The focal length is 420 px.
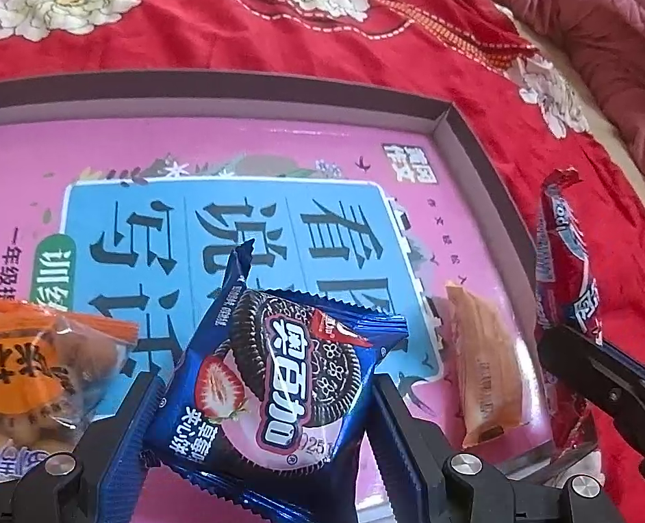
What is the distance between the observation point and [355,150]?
0.806ft

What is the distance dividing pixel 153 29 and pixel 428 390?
281mm

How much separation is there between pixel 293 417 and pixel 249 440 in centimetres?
1.2

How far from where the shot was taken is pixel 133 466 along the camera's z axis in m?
0.081

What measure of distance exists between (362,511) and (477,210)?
18.0cm

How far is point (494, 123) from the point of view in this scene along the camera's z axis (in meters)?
0.303

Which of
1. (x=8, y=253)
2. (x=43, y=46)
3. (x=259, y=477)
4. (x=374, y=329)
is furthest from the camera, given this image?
(x=43, y=46)

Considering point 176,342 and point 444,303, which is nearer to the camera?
point 176,342

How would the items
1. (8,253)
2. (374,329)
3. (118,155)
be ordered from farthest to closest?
1. (118,155)
2. (8,253)
3. (374,329)

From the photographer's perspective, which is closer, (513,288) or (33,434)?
(33,434)

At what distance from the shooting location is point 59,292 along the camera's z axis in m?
0.149

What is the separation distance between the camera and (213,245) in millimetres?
183

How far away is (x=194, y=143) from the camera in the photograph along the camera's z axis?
0.212 m

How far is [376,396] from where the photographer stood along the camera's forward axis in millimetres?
106

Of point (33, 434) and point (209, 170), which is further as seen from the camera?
point (209, 170)

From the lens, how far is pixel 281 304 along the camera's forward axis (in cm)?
11.1

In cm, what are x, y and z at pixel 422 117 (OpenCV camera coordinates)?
(6.9, -9.6, 26.6)

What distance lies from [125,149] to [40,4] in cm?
19.4

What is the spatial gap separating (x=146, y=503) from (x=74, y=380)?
2.02 inches

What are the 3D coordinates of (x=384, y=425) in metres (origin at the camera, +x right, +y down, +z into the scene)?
(0.016, 0.040, 0.097)

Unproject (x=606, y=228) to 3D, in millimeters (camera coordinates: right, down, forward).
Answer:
(251, -30, 309)

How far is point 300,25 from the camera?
0.969 ft

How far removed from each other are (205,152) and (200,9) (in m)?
0.150
